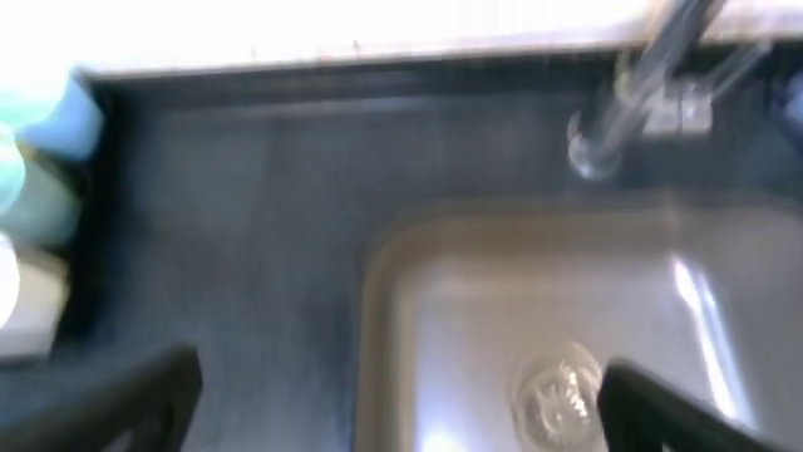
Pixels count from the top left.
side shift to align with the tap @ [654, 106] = 20.6 cm right.
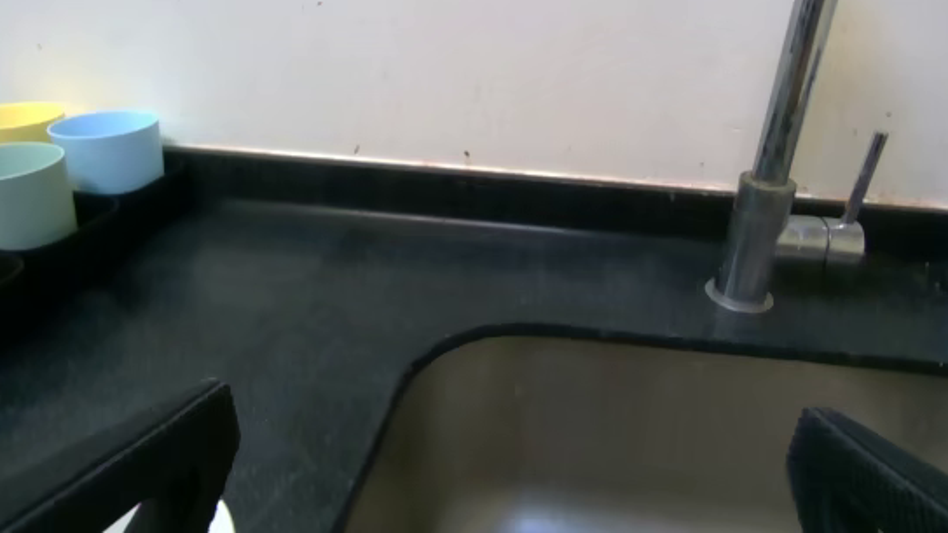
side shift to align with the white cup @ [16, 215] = 33.0 cm left.
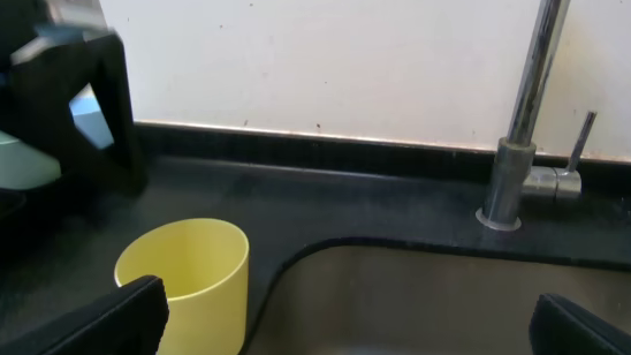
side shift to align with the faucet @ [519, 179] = 16.9 cm right.
